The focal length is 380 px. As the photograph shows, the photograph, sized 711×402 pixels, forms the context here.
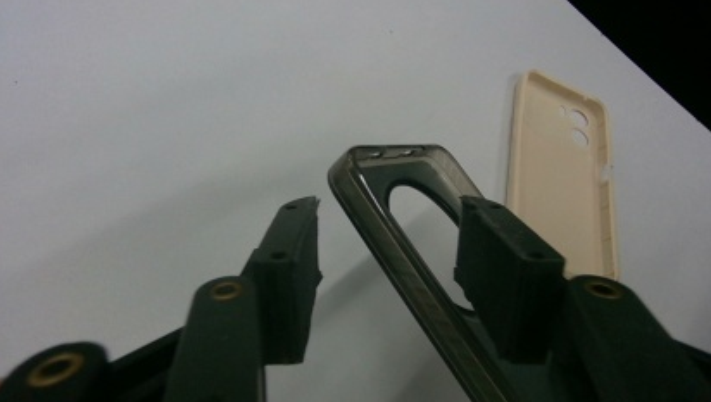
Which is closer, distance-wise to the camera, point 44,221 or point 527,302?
point 527,302

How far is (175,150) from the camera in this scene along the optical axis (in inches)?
7.76

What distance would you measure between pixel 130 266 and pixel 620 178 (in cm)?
33.9

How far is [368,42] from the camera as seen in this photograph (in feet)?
0.901

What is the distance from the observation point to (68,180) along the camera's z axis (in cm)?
17.5

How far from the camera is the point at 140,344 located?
0.157 m

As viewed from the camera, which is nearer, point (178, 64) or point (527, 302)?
point (527, 302)

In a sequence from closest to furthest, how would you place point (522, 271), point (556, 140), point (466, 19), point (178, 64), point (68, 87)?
1. point (522, 271)
2. point (68, 87)
3. point (178, 64)
4. point (556, 140)
5. point (466, 19)

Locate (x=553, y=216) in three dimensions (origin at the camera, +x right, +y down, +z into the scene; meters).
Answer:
(0.135, 0.011, 0.254)

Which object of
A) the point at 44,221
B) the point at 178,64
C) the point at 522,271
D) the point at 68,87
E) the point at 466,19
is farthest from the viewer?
the point at 466,19

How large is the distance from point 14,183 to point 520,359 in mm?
212

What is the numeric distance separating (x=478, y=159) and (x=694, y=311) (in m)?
0.186

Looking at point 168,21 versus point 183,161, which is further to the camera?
point 168,21

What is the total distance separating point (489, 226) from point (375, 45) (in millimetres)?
224

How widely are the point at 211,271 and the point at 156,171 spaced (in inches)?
2.34

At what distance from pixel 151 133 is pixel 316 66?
0.367 ft

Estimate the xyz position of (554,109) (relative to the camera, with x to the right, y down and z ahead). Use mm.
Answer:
(161, -74, 299)

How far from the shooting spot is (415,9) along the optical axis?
307 millimetres

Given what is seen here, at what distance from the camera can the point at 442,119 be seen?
0.264 m

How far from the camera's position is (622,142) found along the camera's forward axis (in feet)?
1.026

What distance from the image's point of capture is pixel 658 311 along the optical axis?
0.819 feet

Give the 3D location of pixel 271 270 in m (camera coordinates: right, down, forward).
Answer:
(-0.016, 0.013, 0.073)

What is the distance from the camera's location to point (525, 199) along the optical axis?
0.835 ft
